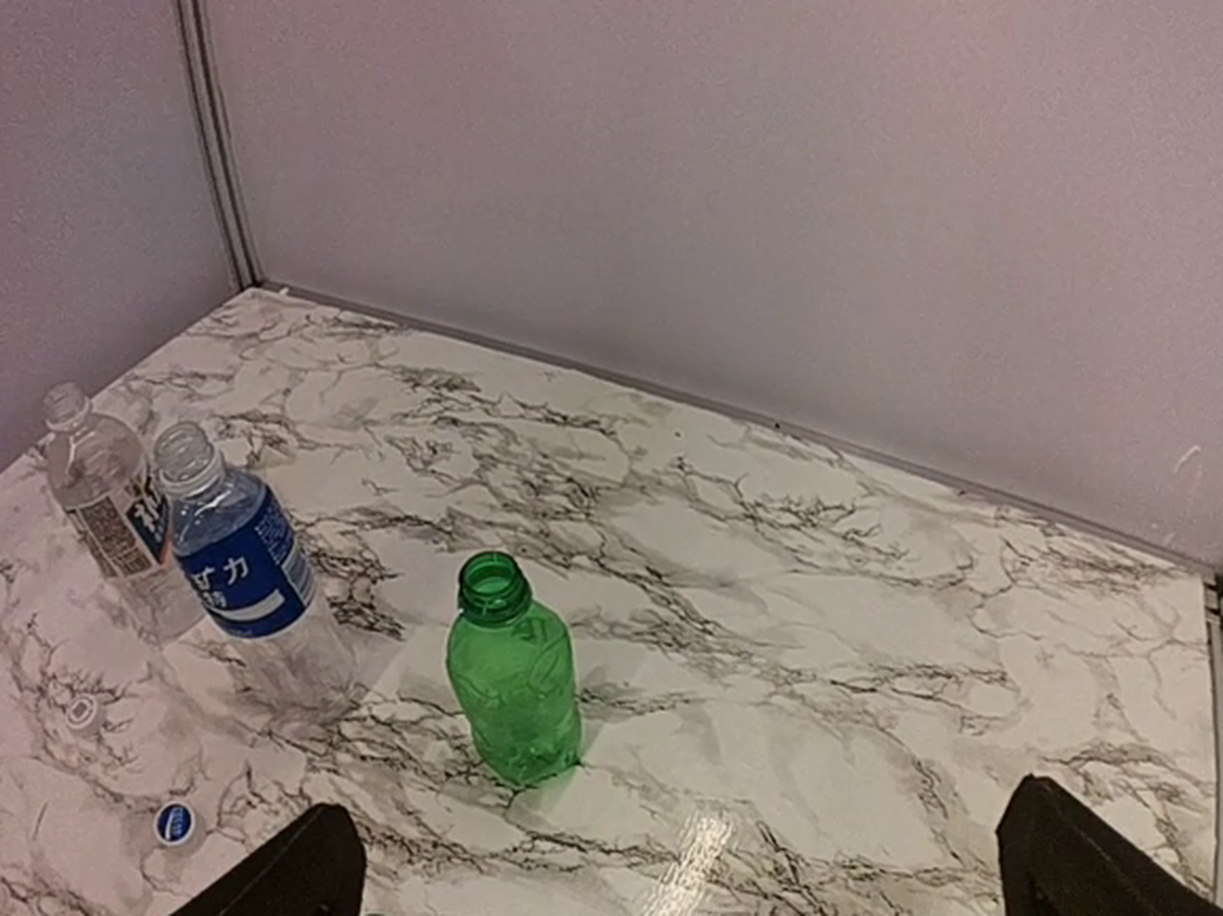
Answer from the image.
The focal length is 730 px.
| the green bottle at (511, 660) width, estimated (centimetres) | 5.6 |
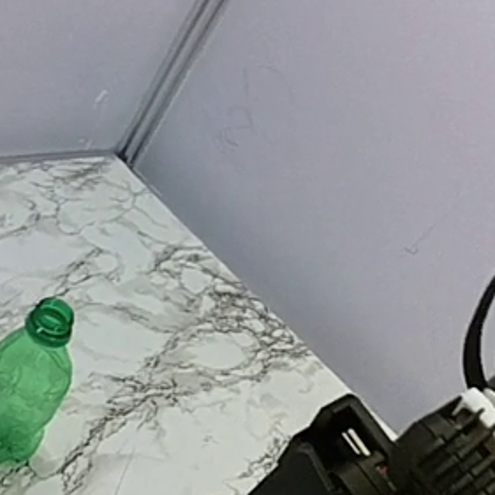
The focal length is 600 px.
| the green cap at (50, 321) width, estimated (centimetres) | 3.0 |
